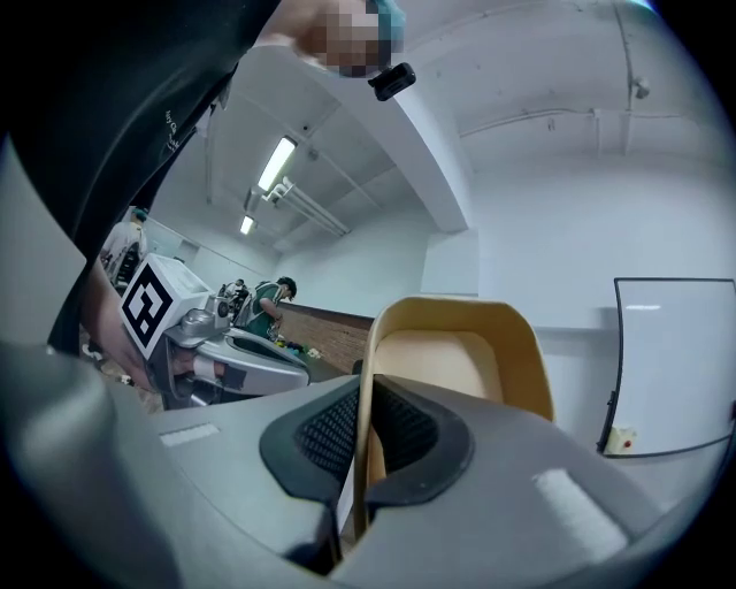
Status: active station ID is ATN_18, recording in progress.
**Question:** From the camera, how far is the container seen at [454, 357]? Report lengths in m. Leave out the unit.
**Answer:** 0.14

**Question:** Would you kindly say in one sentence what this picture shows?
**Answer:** It shows a wide fisheye view of a gripper holding a tan container by its edge, with people and a whiteboard in the room beyond.

**Question:** Tell me the distance between the camera and the spot at [351, 258]. Report lengths in m. Leave out the unit.
**Answer:** 2.64

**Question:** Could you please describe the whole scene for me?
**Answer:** A gripper with dark, textured fingertips is holding the edge of a tan, open container in a white-walled room. Another gripper-like device with a black-and-white marker cube is on the left, near a person in dark clothing whose face is pixelated. Other people are in the background under bright ceiling lights, and a whiteboard is on the right.

**Question:** What's the depth of the spot at [328, 300] in this frame? Report lengths in m. Leave out the unit.
**Answer:** 2.58

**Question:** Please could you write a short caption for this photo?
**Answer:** A gripper holds a tan container in a white room.

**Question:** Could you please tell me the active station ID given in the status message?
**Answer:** The active station ID is ATN_18.

**Question:** Is the spot at [337, 360] at less than 0.9 metres from the camera? (Y/N)
**Answer:** N

